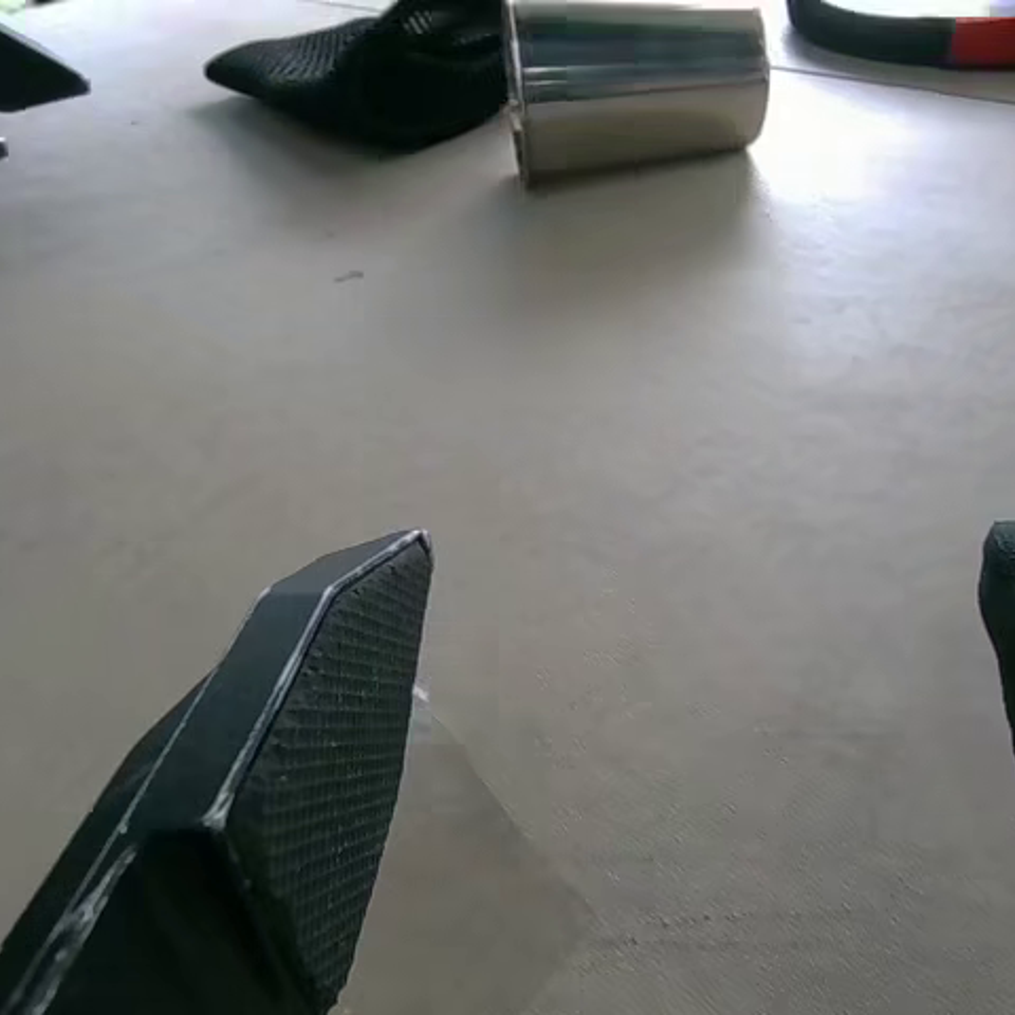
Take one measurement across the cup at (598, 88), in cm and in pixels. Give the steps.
True size ≈ 7.9 cm
Endpoints: (507, 93), (769, 80)
Size in pixels = √((769 - 507)² + (93 - 80)²) = 262 px
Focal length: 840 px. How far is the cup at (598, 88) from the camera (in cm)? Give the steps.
Depth = focal length × true size / size in pixels = 840 × 7.9 / 262 = 25.3 cm
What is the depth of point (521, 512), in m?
0.156
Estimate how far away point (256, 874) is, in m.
0.058
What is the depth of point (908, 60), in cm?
30.8
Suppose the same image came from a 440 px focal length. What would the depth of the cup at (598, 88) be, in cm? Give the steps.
Depth = focal length × true size / size in pixels = 440 × 7.9 / 262 = 13.3 cm
